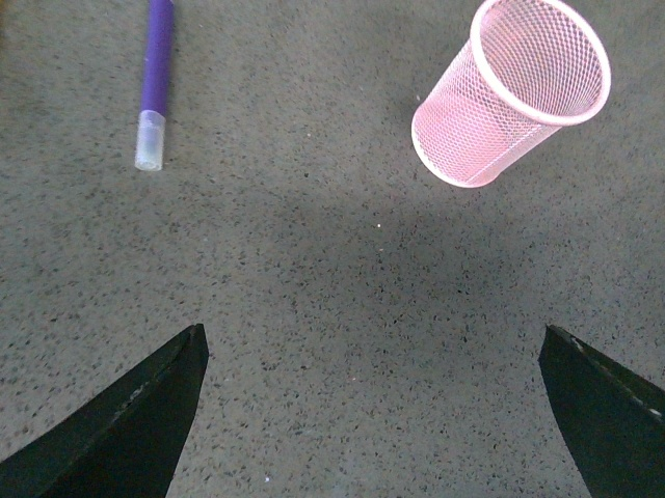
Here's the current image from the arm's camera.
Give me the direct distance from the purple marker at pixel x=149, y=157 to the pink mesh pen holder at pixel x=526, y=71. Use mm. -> 254 mm.
